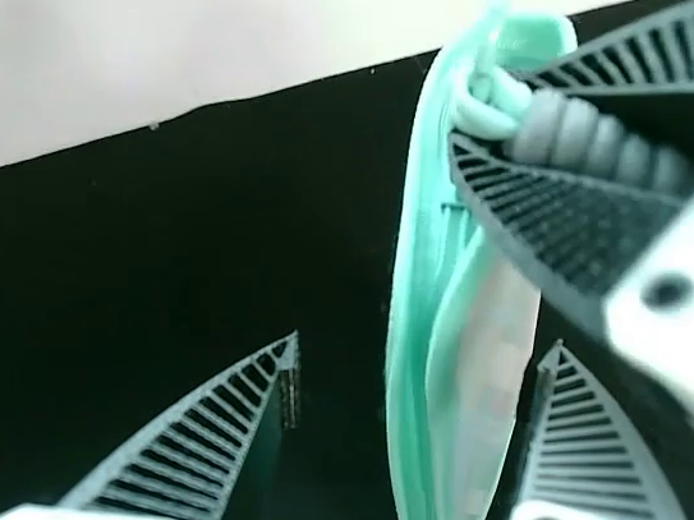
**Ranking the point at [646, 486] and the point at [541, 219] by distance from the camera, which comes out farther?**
the point at [541, 219]

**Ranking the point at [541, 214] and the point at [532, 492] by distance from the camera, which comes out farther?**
the point at [541, 214]

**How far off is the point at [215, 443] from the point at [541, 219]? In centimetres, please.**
7.0 cm

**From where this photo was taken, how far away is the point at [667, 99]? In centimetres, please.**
11.3 cm

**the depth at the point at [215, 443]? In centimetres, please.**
9.6 cm

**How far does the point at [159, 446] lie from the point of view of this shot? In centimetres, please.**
9.3 cm

